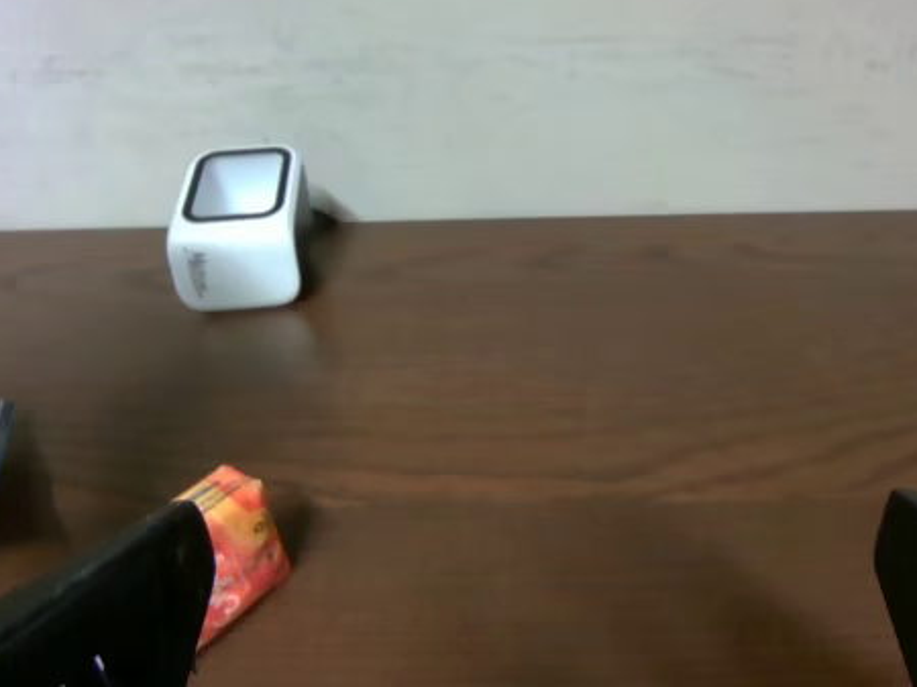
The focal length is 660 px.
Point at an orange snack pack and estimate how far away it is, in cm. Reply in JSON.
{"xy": [227, 494], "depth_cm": 25.5}
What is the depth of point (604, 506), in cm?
31.1
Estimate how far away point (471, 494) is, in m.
0.32
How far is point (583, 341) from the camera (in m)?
0.43
